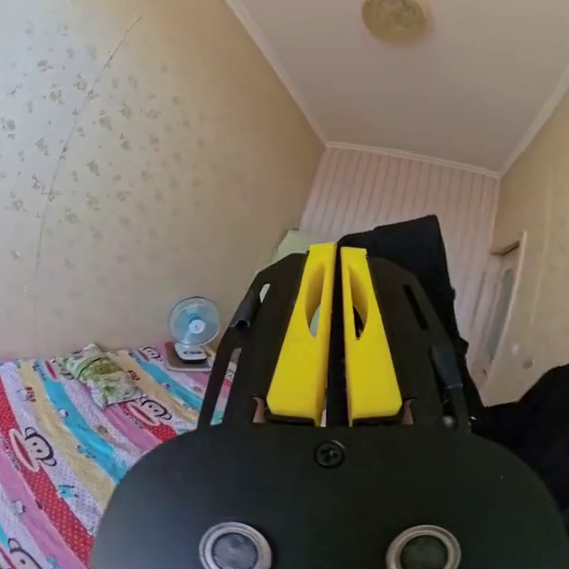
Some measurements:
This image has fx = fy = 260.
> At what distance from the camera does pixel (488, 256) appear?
2.330 metres
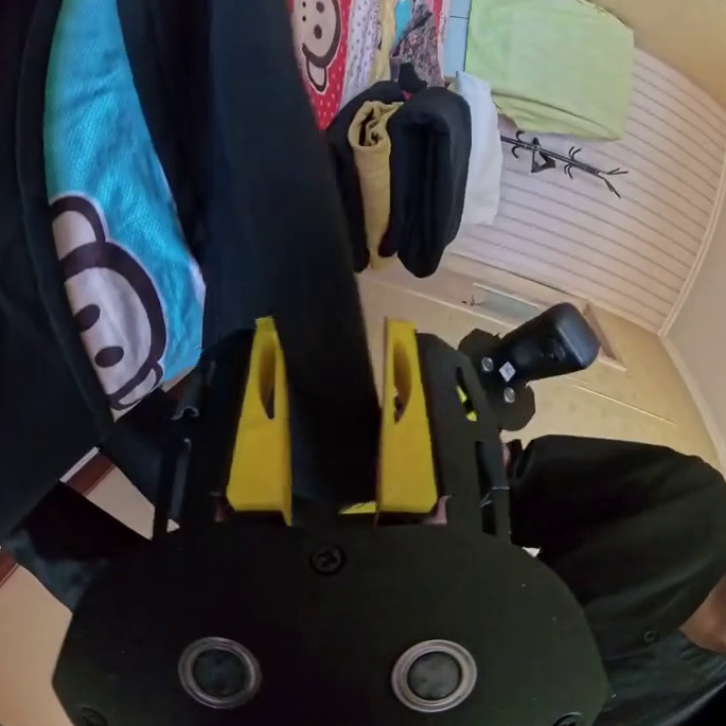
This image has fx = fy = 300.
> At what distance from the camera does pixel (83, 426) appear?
0.186 metres
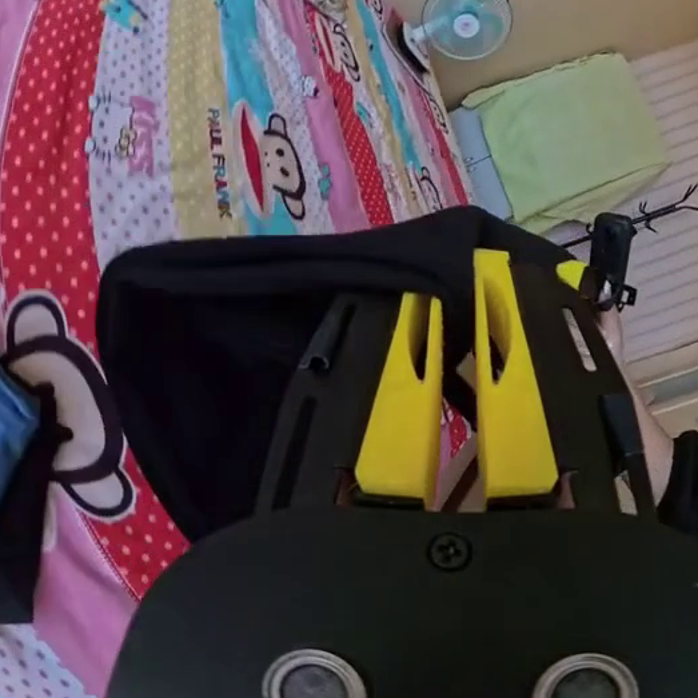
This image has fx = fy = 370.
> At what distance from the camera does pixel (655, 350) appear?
2.235 metres
